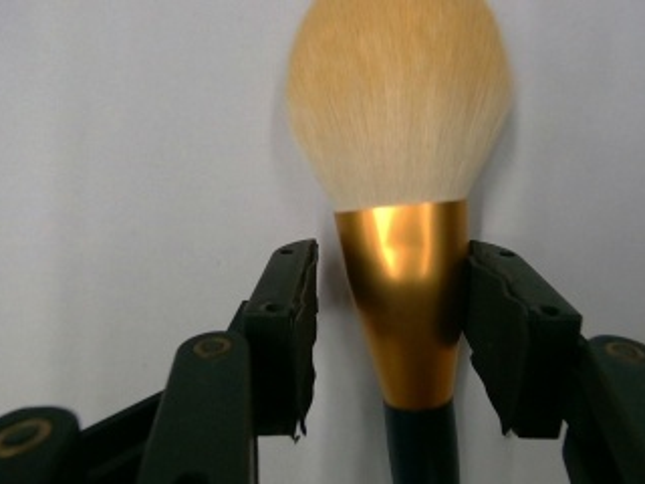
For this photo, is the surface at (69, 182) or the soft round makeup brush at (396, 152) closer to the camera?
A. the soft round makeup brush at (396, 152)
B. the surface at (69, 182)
A
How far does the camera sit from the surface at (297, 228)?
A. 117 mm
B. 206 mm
A
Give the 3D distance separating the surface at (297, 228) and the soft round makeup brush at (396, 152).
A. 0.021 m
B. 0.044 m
B
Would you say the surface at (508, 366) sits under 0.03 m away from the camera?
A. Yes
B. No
B
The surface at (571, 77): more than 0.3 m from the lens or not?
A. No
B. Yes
A
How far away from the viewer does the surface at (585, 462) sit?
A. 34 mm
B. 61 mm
B
